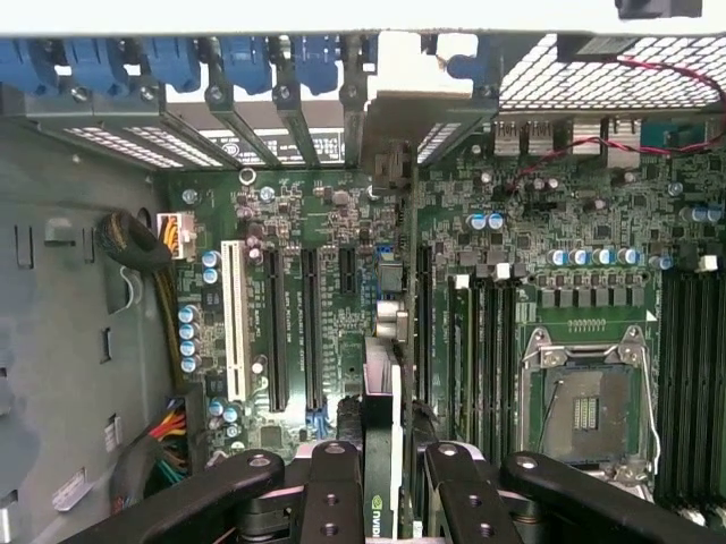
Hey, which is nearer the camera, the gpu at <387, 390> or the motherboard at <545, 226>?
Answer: the gpu
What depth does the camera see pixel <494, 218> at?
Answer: 24.0 centimeters
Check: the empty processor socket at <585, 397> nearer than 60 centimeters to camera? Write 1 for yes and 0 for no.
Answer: 1
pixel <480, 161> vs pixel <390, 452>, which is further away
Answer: pixel <480, 161>
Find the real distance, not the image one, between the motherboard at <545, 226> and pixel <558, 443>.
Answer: 12.6 centimeters
